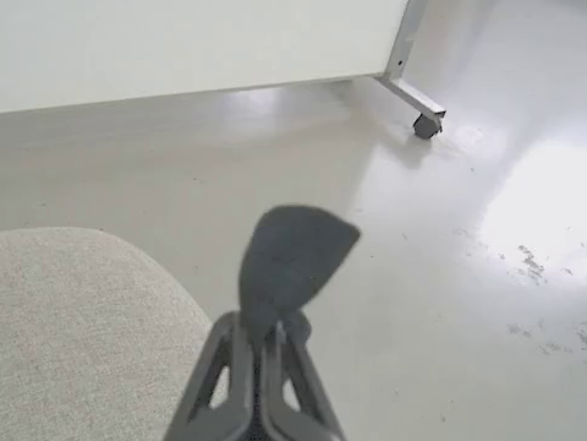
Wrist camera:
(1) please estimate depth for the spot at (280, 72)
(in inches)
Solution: 50.8
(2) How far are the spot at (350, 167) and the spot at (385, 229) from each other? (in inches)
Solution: 7.7
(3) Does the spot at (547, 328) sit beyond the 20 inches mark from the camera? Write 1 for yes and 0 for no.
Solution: 1
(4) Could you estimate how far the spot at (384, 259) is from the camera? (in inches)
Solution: 42.1
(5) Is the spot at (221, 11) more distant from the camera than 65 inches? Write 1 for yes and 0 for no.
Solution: 0
